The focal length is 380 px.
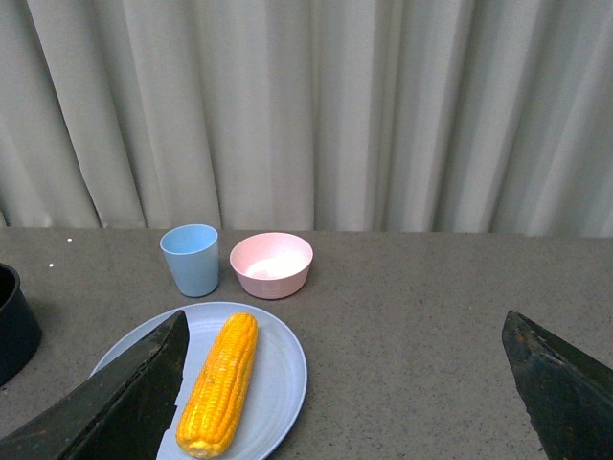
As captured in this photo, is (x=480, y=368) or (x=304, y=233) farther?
(x=304, y=233)

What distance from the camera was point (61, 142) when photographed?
625 mm

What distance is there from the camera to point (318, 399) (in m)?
0.40

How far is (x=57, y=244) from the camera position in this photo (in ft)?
2.19

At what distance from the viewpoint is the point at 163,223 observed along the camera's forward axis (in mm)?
717

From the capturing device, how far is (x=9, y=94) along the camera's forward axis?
1.902 ft

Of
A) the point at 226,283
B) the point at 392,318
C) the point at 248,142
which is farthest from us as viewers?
the point at 248,142

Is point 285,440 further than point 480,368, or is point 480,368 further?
point 480,368

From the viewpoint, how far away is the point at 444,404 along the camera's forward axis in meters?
0.39

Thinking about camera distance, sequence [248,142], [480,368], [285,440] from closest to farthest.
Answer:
[285,440] → [480,368] → [248,142]

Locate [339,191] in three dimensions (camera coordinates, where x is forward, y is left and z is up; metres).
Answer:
(0.679, -0.058, 0.077)

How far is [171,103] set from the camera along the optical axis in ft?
1.92

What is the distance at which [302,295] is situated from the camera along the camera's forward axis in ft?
1.78

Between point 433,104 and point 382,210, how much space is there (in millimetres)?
207

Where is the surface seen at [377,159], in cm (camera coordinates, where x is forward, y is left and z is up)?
(65.6, -12.2, 12.9)

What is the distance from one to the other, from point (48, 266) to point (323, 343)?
47.0 centimetres

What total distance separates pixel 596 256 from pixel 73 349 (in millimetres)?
786

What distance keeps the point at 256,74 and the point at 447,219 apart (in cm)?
42.7

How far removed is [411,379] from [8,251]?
68.6 centimetres

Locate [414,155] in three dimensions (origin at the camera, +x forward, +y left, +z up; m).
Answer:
(0.646, -0.182, 0.134)

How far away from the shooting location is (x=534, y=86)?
0.59 metres

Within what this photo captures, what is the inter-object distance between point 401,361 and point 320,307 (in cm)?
13.2

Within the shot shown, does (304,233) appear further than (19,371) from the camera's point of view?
Yes
